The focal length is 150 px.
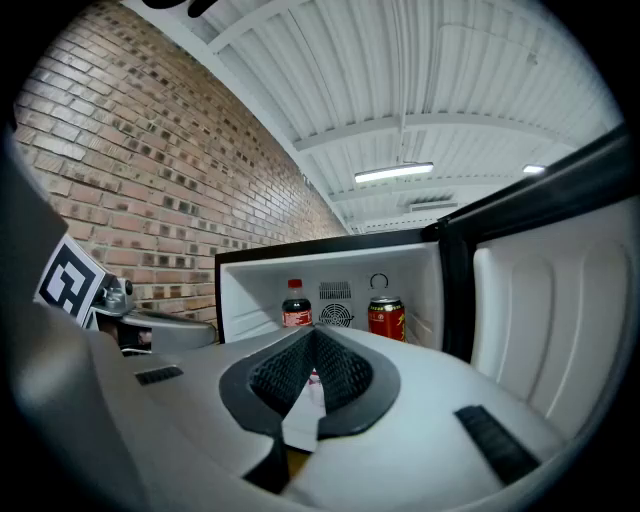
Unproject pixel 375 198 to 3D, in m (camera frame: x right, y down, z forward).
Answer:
(1.160, -1.169, 2.991)

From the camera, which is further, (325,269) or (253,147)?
(253,147)

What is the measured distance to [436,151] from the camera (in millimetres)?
1620

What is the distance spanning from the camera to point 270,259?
240 mm

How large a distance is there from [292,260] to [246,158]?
1008mm

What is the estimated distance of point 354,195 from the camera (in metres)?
2.86

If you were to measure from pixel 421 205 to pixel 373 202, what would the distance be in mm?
1135

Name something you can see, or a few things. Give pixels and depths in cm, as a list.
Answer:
- cola bottle (295,304): 28.3 cm
- red can (387,318): 21.9 cm

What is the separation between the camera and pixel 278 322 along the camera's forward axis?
420 mm

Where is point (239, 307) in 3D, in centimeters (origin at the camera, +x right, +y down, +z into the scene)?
(-17.8, 11.8, 29.8)

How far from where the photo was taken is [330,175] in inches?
93.52

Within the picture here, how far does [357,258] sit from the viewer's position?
0.23 m

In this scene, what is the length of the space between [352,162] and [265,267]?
92.55 inches

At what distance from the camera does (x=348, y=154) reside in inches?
74.50

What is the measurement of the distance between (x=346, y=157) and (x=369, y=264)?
83.74 inches

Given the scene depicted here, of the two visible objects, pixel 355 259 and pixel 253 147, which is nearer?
pixel 355 259

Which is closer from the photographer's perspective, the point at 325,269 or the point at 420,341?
the point at 420,341

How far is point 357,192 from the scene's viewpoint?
2.84 metres
